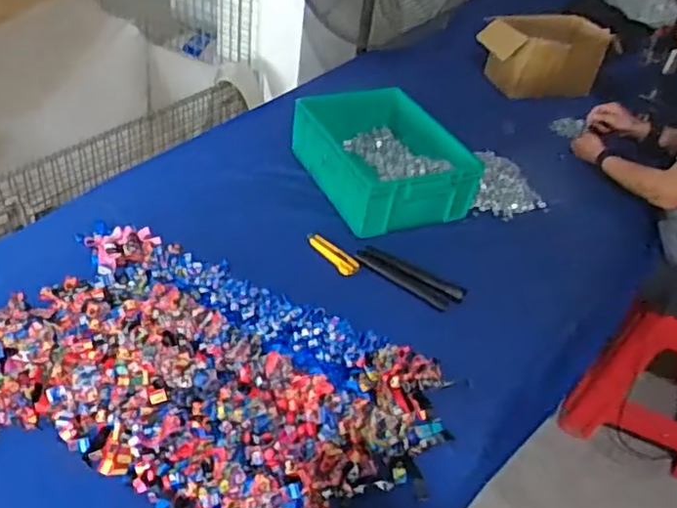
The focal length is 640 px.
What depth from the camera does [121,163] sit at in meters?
2.168

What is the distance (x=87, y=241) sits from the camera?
4.274 feet

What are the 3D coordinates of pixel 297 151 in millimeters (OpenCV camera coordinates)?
(-108, -260, 1637)

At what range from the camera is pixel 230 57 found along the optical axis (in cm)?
258.3

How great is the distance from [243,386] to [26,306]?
0.455 meters

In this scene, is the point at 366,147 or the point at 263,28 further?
the point at 263,28

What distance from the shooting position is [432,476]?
1.027 m

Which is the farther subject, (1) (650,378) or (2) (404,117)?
(1) (650,378)

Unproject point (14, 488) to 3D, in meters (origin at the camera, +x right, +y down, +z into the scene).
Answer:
(-0.473, 0.343, 0.882)

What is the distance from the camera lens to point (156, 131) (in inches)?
89.38

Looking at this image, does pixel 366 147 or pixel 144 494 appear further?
pixel 366 147

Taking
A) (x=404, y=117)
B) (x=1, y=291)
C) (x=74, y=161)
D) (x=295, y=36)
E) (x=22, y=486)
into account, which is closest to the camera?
(x=22, y=486)

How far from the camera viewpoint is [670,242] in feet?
5.616

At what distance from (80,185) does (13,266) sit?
87.2 cm

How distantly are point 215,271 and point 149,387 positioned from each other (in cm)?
30.4

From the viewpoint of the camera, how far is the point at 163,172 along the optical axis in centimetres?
145.7

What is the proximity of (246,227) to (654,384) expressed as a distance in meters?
1.506

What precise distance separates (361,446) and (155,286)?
1.647 feet

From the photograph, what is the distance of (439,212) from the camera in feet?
5.129

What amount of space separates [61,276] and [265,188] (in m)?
0.477

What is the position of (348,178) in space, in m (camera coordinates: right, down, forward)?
(0.019, -0.170, 1.460)

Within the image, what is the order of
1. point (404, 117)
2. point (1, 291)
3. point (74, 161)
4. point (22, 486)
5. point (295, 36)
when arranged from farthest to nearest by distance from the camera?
point (295, 36), point (74, 161), point (404, 117), point (1, 291), point (22, 486)

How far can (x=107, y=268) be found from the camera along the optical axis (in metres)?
1.244
